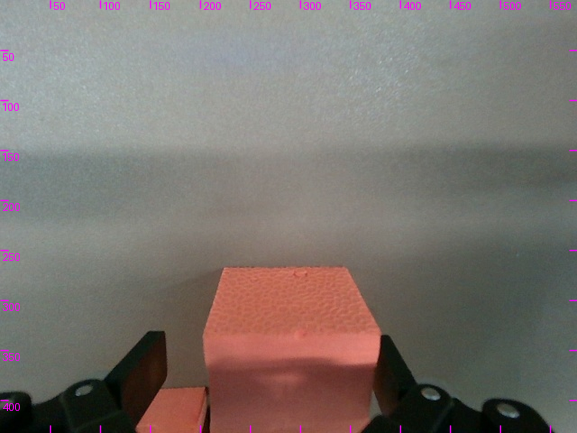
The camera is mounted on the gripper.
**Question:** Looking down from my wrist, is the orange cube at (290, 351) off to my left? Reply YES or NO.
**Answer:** NO

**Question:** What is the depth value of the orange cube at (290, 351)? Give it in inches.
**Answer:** 4.5 inches

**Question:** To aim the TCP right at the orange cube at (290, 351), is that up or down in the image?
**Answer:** Up

